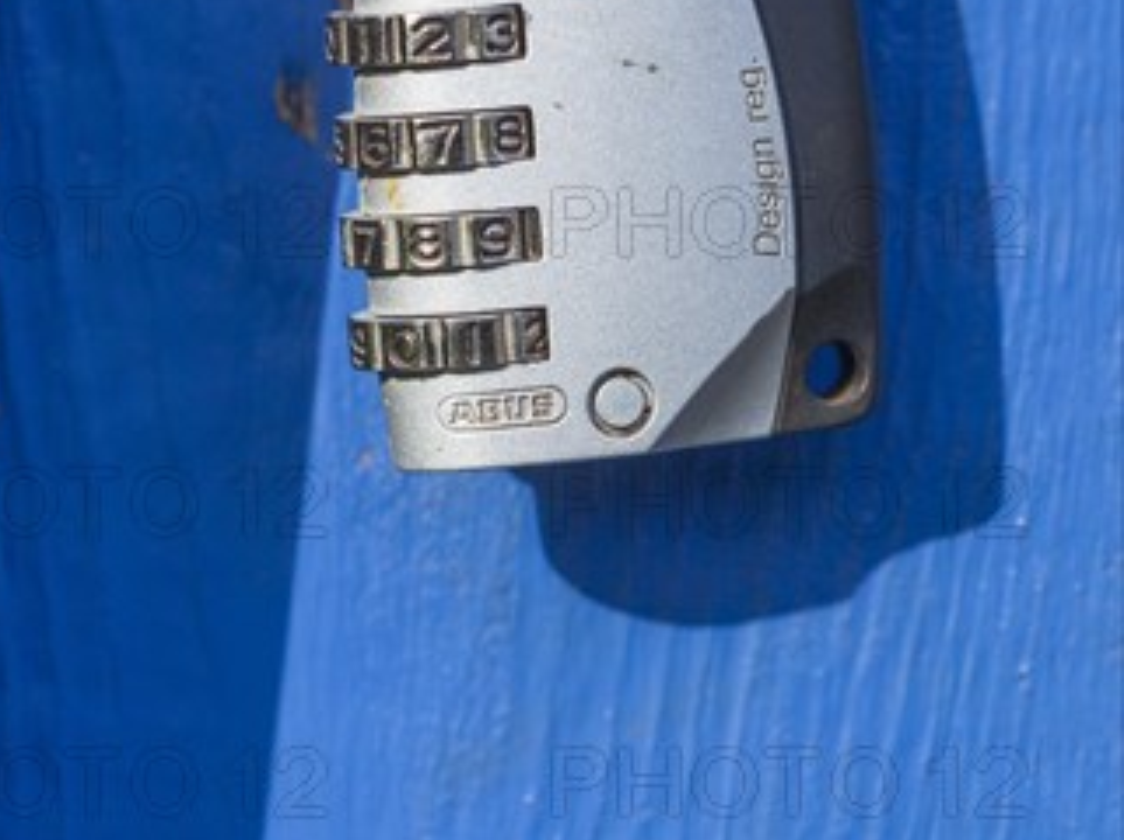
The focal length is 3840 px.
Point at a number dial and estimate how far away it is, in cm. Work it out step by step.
Pixel: (435, 141)
Opposite edges: (337, 148), (533, 138)
Size in pixels = sqrt((533 - 337)**2 + (148 - 138)**2) = 196 px
True size ~ 1.8 cm
Distance = focal length * true size / size in pixels = 3840 * 1.8 / 196 = 35.3 cm
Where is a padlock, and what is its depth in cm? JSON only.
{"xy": [604, 71], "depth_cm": 35.1}
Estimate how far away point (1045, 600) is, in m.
0.374
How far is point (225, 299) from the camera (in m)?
0.394
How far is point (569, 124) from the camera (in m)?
0.350
